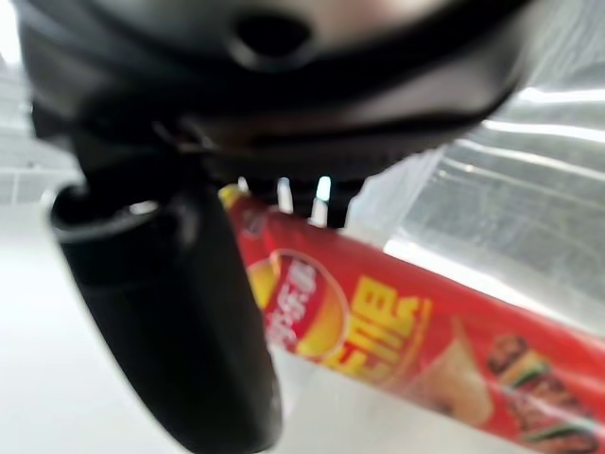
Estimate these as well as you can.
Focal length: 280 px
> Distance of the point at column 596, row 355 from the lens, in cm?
8.2cm
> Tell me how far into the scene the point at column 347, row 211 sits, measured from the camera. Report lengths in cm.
15.3cm
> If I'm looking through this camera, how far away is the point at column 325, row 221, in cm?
16.0cm
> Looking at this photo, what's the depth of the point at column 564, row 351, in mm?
82mm
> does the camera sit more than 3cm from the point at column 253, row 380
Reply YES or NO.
YES
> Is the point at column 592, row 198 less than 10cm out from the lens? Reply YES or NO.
NO
